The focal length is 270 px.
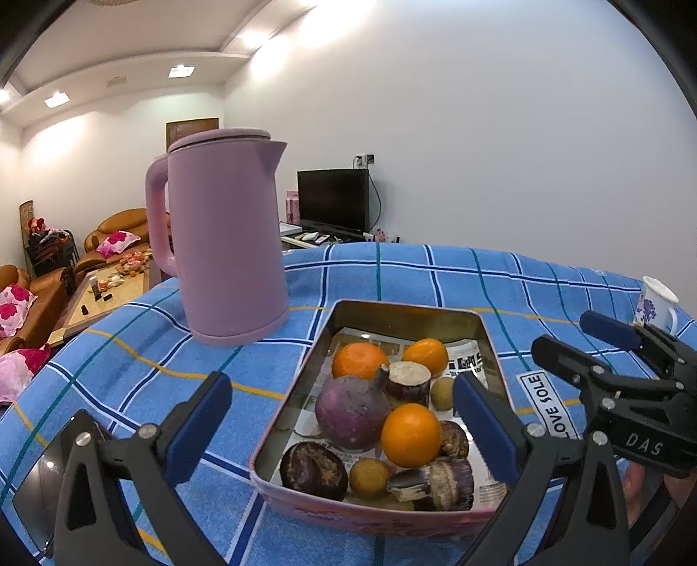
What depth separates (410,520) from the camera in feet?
0.289

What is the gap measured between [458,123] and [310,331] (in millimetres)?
1475

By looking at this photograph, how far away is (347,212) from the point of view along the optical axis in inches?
71.43

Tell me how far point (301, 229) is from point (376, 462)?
2.182m

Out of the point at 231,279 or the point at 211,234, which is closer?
the point at 211,234

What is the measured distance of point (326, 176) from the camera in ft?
6.025

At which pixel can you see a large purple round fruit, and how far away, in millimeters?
[352,412], 147 millimeters

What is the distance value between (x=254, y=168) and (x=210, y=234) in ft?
0.251

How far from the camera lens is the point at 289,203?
233.5cm

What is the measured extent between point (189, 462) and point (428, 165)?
5.442 feet

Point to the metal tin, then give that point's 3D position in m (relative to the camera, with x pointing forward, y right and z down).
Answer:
(305, 388), at (0.191, -0.027, 0.068)

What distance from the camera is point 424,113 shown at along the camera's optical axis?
4.118 ft

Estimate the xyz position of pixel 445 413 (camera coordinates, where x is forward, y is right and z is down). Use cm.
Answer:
(18.7, 8.3, 9.2)

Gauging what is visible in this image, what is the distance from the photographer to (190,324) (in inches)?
10.99

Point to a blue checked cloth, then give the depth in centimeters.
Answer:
(131, 362), 21.5 centimeters

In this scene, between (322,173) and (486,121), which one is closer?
(486,121)

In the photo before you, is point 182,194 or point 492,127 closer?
point 182,194

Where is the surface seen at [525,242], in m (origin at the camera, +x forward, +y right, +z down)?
(1.108, 0.944, -0.286)

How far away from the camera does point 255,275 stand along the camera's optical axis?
26.8 cm

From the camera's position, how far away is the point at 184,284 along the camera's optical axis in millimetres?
255
